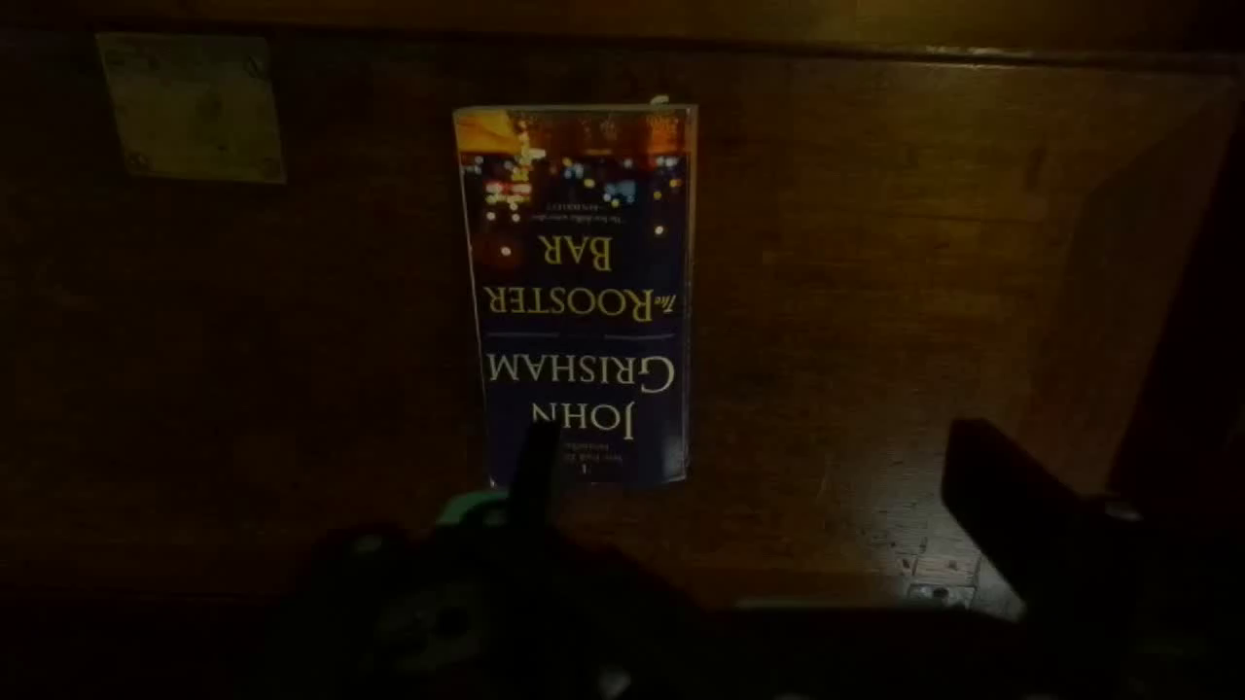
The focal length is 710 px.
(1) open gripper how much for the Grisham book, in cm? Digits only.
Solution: 10.8
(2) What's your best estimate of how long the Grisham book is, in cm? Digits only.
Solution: 19.7
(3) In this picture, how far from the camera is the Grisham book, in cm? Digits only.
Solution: 32.7
